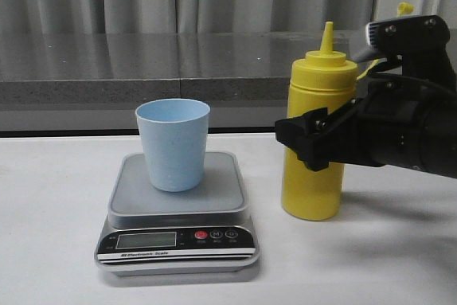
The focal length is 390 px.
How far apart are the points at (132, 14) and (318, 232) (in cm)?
103.4
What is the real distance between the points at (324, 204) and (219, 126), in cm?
30.3
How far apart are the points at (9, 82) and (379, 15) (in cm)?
105.8
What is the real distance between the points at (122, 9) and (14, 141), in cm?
69.4
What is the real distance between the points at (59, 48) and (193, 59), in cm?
42.5
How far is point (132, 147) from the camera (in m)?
0.62
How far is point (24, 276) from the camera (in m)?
0.34
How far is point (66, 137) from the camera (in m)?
0.65
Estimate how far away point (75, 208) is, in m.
0.45
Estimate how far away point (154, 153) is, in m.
0.39
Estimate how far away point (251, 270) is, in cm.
35.2
